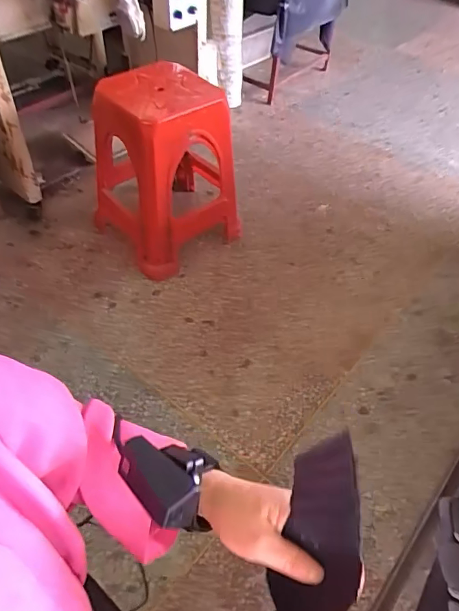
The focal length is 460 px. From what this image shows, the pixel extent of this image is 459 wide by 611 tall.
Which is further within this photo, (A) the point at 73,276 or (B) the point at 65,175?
(B) the point at 65,175

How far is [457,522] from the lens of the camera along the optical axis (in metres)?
0.369

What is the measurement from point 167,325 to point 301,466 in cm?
116.5

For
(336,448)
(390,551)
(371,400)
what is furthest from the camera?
(371,400)

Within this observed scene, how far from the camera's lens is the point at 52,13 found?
78.33 inches

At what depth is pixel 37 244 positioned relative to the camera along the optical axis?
5.566ft

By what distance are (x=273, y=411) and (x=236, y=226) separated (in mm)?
738

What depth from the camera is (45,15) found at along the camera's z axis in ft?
6.652

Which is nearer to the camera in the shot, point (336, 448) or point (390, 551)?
point (336, 448)

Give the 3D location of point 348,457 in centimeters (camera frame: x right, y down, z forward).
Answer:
(7.5, 9.6, 28.8)

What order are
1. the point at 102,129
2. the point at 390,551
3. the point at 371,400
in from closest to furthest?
the point at 390,551, the point at 371,400, the point at 102,129

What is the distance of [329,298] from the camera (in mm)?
1554

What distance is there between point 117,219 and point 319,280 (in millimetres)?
764

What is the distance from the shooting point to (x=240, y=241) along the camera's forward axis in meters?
1.758

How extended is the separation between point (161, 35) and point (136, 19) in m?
0.142

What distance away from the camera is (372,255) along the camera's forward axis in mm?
1705

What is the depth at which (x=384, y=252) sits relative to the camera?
1.711 metres

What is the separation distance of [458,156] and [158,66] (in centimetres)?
141.6

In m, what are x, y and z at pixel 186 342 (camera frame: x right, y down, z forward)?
(-0.132, 0.114, 1.402)

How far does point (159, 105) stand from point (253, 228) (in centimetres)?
60.7

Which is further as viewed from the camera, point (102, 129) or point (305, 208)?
point (305, 208)

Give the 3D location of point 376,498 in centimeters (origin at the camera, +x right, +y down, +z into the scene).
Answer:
(34.8, 45.8, 109.0)

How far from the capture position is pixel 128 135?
141.2cm
